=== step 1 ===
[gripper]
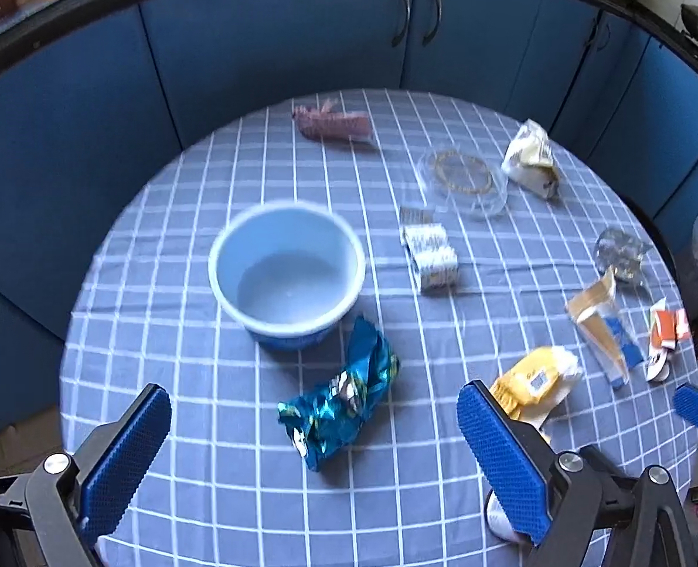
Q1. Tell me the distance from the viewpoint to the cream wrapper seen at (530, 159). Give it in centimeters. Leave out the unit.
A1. 30.2

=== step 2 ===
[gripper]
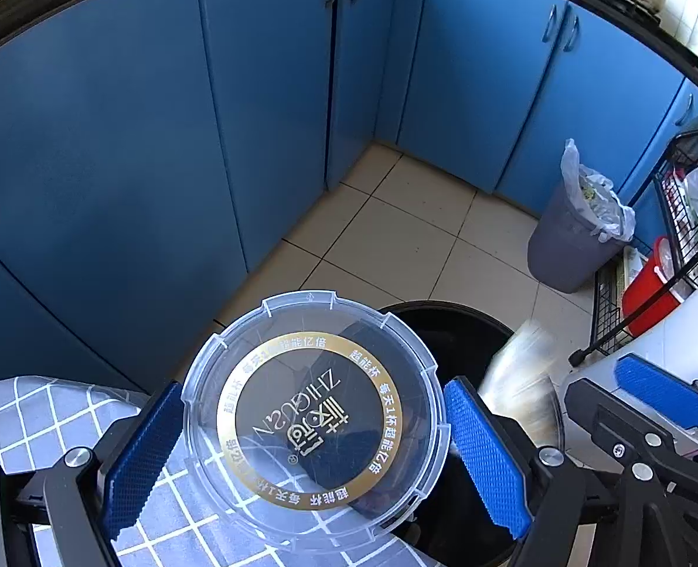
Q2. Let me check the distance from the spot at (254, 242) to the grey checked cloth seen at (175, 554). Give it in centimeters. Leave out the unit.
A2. 73.4

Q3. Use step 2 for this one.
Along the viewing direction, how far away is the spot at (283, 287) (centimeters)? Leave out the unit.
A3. 90.3

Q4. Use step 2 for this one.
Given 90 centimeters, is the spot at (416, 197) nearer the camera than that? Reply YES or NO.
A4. NO

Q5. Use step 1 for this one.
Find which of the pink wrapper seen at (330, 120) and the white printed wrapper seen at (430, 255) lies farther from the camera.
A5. pink wrapper

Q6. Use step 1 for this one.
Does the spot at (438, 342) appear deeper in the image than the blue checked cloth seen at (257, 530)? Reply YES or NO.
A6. YES

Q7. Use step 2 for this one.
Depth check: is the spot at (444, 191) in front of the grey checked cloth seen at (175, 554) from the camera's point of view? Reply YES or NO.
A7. NO

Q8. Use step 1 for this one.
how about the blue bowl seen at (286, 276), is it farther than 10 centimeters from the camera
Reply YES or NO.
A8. YES

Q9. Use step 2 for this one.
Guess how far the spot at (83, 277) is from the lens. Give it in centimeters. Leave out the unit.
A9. 38.5

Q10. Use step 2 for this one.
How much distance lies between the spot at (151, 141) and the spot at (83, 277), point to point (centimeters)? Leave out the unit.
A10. 20.3

